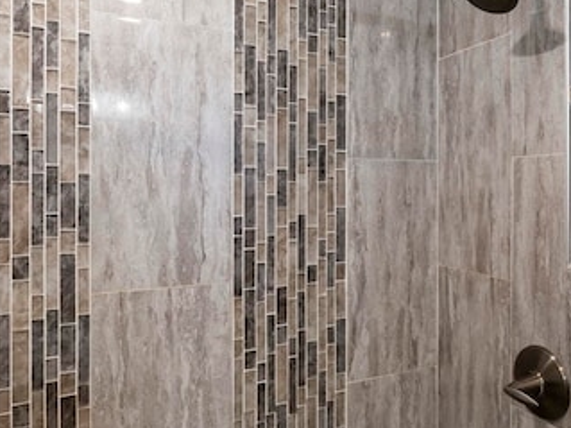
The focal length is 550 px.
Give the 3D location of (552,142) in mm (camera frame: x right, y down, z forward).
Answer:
(518, -139, 992)

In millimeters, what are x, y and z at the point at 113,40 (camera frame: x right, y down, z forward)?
(-323, -336, 1100)

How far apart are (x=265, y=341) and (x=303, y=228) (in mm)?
260

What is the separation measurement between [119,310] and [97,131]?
0.35 meters

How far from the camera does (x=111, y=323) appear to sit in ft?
3.68

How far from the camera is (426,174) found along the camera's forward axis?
1.37m

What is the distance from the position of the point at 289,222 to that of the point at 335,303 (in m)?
0.23

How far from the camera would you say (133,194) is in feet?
3.70

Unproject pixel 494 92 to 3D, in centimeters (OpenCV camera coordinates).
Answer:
(47, -27, 116)

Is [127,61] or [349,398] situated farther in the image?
[349,398]

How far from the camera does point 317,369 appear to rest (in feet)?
4.21

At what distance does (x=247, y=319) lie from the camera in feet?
3.99

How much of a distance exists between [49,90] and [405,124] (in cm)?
78

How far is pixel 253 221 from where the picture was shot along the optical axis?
1.21 m

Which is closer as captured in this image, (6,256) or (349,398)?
(6,256)

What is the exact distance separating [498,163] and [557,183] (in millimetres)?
183

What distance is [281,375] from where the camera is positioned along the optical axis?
49.1 inches

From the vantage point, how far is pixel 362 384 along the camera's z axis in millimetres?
1331

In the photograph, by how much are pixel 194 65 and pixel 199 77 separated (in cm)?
3

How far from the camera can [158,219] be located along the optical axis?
3.75 ft
